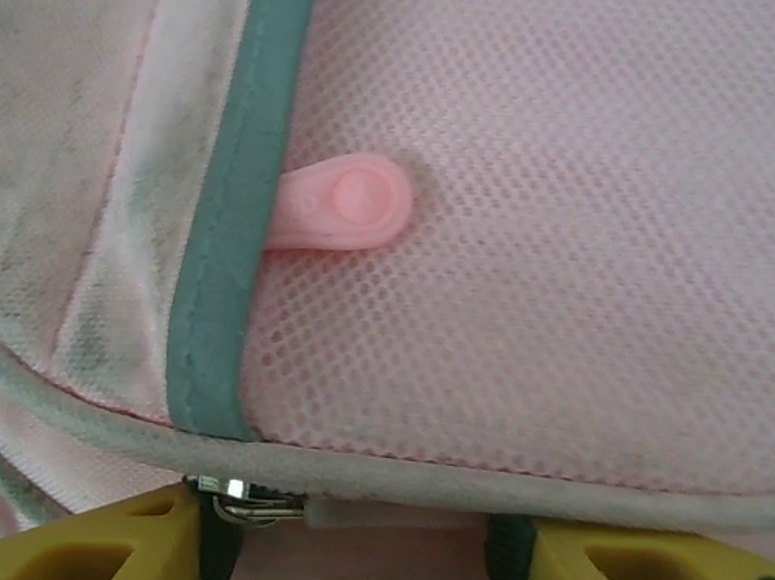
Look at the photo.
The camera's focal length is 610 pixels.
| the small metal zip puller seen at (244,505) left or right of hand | left |
